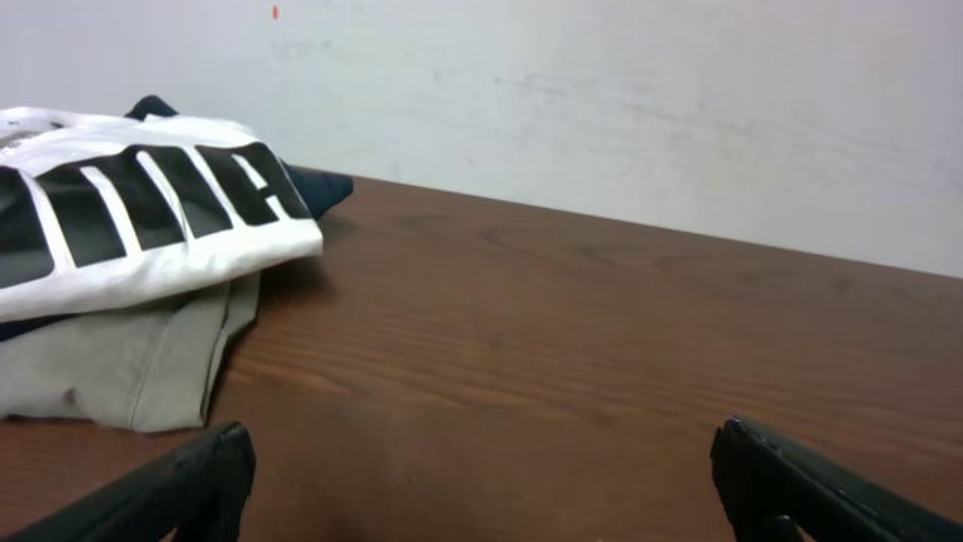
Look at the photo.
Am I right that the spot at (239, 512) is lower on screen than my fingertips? Yes
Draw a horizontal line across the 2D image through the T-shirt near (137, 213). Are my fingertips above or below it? Below
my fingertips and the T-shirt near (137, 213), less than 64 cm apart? Yes
